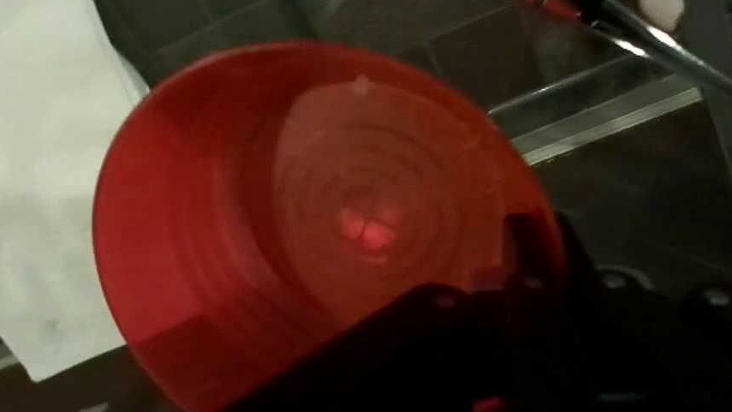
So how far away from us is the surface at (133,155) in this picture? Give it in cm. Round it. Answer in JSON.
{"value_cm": 17}

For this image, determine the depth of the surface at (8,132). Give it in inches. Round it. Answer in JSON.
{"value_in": 11}

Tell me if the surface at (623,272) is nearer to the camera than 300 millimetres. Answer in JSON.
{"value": true}

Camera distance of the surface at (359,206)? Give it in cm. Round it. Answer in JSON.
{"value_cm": 19}

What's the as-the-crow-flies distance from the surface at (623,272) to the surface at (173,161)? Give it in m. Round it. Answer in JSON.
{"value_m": 0.12}

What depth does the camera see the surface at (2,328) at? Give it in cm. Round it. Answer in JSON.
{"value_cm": 36}

